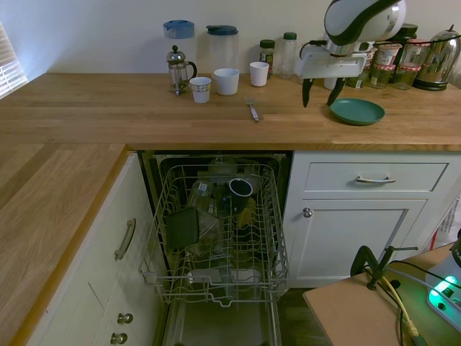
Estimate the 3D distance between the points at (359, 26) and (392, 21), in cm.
10.0
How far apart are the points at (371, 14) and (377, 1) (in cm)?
2.4
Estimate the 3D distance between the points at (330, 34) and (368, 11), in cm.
8.5
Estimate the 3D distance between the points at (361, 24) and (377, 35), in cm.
8.4
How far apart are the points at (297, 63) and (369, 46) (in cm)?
19.0
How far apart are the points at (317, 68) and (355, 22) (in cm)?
21.0
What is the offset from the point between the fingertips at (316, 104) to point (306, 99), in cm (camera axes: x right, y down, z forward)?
-4.1, -0.8, -3.9
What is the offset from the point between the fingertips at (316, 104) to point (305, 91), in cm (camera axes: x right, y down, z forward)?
-4.8, -2.4, -5.5
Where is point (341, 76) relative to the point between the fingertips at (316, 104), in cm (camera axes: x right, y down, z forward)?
5.3, -6.6, -6.3
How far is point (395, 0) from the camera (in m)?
0.498
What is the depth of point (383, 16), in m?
0.585
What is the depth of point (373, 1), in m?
0.522
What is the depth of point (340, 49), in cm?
71.9
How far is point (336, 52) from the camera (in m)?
0.727
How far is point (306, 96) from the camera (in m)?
0.834
